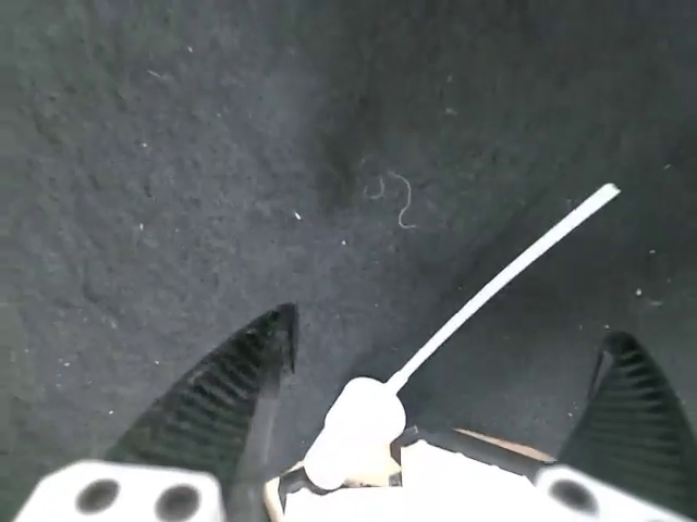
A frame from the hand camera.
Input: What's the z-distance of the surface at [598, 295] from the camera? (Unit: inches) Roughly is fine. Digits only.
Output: 6
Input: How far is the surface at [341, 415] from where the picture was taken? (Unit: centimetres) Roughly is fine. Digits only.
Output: 18
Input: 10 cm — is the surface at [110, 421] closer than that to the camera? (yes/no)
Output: No.
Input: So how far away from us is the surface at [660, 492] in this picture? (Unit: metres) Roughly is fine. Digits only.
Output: 0.08
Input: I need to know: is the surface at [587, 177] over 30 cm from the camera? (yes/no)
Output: No.
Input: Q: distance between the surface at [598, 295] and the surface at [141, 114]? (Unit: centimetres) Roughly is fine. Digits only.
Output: 14
